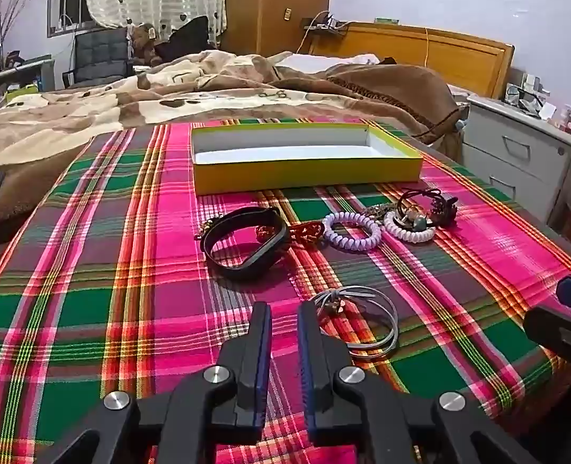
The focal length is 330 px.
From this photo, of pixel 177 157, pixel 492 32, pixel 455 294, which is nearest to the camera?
pixel 455 294

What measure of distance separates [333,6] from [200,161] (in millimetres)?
2210

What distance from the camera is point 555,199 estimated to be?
73.1 centimetres

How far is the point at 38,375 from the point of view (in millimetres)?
134

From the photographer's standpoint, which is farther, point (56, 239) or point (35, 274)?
point (56, 239)

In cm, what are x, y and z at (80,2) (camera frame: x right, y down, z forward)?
(-168.2, -185.4, 175.4)

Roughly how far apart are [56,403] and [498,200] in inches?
19.82

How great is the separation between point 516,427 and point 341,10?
242.9 cm

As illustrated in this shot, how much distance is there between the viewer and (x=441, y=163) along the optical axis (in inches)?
18.63

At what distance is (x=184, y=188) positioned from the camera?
1.111ft

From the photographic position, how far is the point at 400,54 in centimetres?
149.4

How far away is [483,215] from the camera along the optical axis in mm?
336

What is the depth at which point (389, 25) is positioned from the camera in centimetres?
150.8

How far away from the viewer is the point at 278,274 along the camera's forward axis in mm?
233

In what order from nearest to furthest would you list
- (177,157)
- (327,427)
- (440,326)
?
(327,427) → (440,326) → (177,157)

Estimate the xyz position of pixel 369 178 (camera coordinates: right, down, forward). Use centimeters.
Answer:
(10.1, -6.4, 37.5)

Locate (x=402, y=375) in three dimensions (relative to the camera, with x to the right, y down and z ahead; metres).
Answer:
(0.066, 0.081, 0.162)

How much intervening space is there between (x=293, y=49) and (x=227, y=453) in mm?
2392

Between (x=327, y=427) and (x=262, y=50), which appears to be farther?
(x=262, y=50)

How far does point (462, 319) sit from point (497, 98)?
4.347ft

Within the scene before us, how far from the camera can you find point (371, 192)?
0.363 m

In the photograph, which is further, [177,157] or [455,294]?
[177,157]

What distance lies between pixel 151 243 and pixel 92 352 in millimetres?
114
